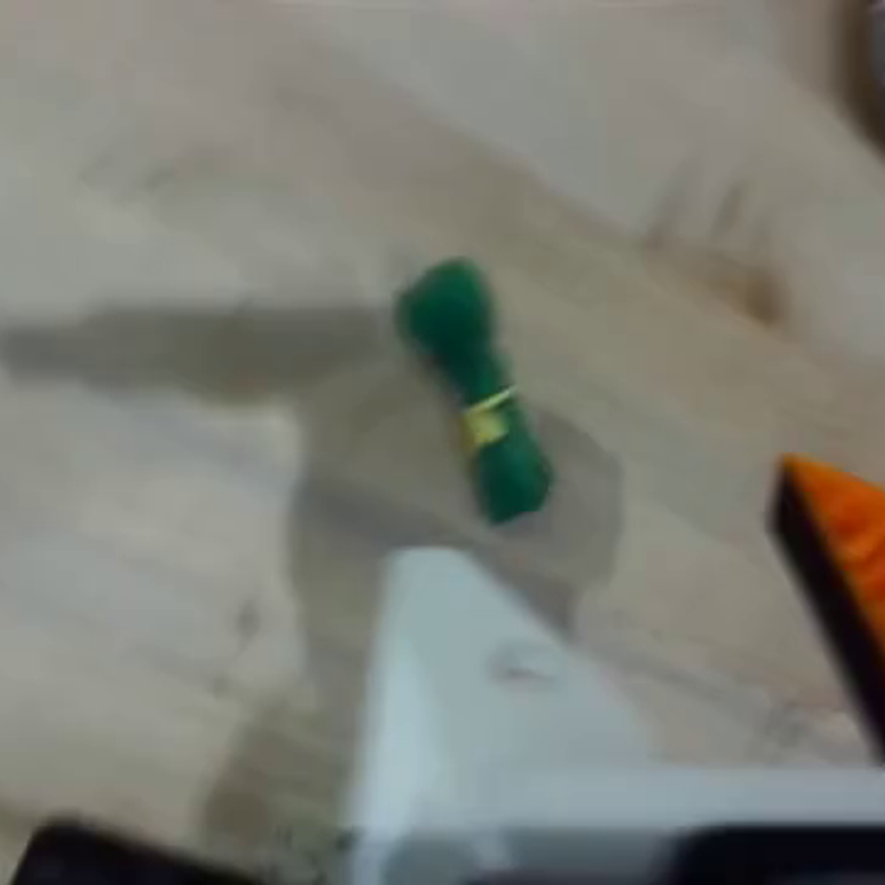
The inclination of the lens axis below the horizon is 77°.
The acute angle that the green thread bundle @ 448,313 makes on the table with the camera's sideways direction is 65°.
